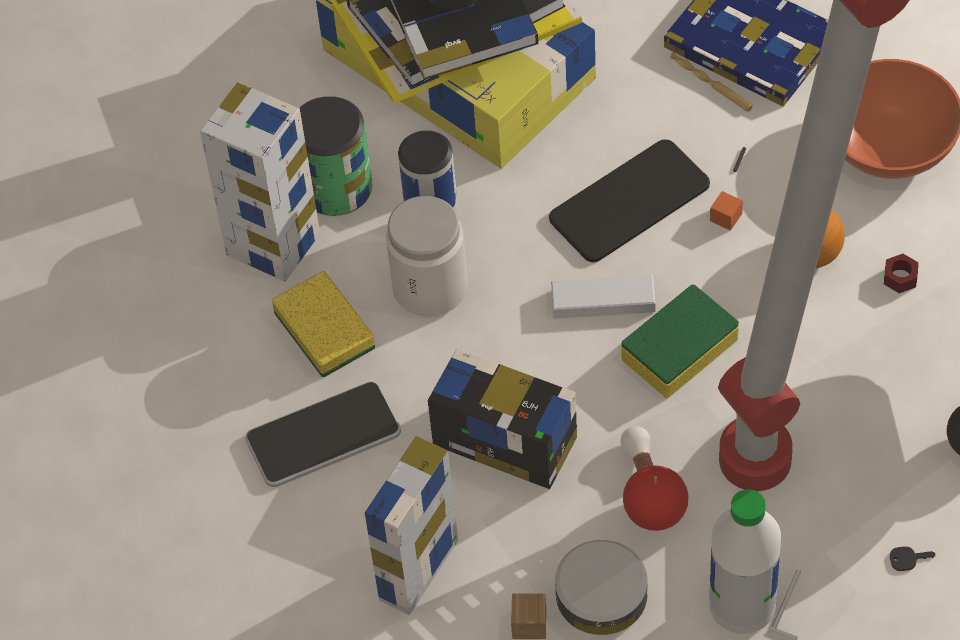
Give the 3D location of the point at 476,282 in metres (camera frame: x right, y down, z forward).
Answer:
(-0.003, -0.037, 2.888)

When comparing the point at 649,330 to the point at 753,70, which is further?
the point at 753,70

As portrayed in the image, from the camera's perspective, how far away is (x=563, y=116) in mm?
2997

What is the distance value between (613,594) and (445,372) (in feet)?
0.88

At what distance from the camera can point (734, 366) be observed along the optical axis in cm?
264.9

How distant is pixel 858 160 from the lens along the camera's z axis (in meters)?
2.88

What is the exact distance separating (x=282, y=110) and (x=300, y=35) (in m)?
0.33

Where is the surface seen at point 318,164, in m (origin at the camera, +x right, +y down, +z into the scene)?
(-0.160, -0.154, 2.865)

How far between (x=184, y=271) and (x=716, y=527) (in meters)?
0.66

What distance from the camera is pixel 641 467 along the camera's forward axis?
2.74 meters

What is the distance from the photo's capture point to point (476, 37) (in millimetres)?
2897

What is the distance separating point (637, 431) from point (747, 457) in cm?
10.9

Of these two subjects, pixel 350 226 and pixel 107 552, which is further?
pixel 350 226

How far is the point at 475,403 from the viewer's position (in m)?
2.71

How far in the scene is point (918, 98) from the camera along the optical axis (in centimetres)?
296.1

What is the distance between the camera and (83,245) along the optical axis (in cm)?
293.6
